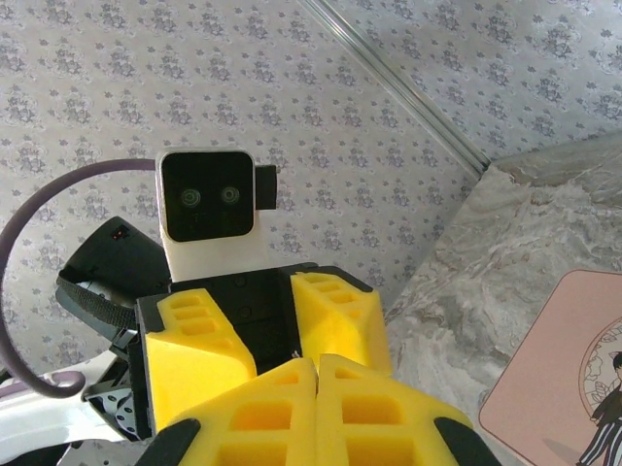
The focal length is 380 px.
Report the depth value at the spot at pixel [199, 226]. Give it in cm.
17.8cm.
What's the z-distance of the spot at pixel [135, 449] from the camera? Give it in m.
0.646m.
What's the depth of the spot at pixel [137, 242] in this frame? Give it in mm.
242mm.
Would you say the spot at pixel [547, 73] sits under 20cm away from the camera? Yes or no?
No.
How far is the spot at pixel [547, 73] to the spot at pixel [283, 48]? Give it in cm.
48.1cm.
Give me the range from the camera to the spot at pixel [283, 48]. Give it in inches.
30.3in.
